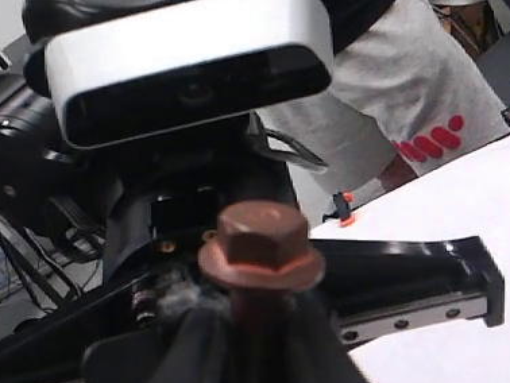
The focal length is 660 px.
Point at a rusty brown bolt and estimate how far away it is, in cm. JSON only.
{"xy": [263, 251], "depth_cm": 9.9}
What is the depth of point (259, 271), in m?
0.099
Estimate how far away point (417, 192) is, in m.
0.666
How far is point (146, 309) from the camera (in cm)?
16.8
